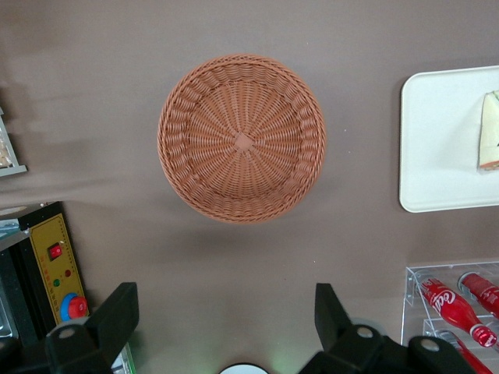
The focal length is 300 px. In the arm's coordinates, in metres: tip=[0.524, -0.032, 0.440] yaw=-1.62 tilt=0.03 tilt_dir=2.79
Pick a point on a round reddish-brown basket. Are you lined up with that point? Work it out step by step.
Round reddish-brown basket: pixel (242, 132)
Spot straight below the gripper: (246, 174)
Offset right in the image ≈ -0.007 m
Offset up in the image ≈ 0.080 m
Image right, in the arm's axes = (cos(yaw), sin(yaw)) = (cos(-1.62), sin(-1.62)) = (-0.049, -0.999)
Image up, in the arm's axes = (-sin(yaw), cos(yaw)) = (0.999, -0.049)
Move = offset right × image right + offset up × image up = -0.007 × (-0.049, -0.999) + 0.080 × (0.999, -0.049) = (0.080, 0.003) m
Target = tip + move = (0.524, -0.032) + (0.080, 0.003) = (0.604, -0.029) m
Length of the move = √(0.080² + 0.003²) = 0.080 m
Lined up (within 0.02 m)? 0.080 ≥ 0.02, so no
